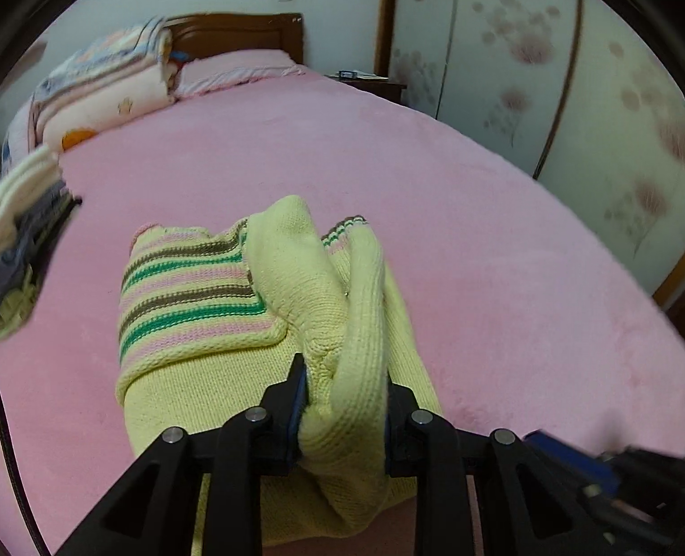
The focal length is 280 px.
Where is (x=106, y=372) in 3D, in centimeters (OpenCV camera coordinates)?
(-17.9, 6.8, 14.2)

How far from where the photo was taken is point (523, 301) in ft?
0.677

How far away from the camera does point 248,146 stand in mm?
420

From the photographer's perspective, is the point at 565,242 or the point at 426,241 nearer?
the point at 426,241

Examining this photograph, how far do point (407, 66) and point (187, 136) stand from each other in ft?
5.174

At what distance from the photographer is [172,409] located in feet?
0.305

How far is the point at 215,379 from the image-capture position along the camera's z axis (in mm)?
106

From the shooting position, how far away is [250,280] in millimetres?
154

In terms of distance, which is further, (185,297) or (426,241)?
(426,241)

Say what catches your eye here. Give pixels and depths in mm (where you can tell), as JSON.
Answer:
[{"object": "striped cuff", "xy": [347, 226]}, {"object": "yellow sweater", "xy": [212, 385], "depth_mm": 104}, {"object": "dark wooden headboard", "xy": [243, 33]}, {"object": "pink pillow", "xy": [243, 66], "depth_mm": 972}, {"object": "pink bed", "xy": [494, 241], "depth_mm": 263}]

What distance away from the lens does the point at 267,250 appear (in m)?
0.149

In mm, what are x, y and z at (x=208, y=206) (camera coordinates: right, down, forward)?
(-156, -86, 290)

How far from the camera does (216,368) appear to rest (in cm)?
11.1

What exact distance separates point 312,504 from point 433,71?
177.6 cm

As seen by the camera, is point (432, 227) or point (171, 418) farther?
point (432, 227)

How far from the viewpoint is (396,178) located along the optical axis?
0.347 metres

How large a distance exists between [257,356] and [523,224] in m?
0.341

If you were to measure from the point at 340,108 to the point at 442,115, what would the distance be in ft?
3.274
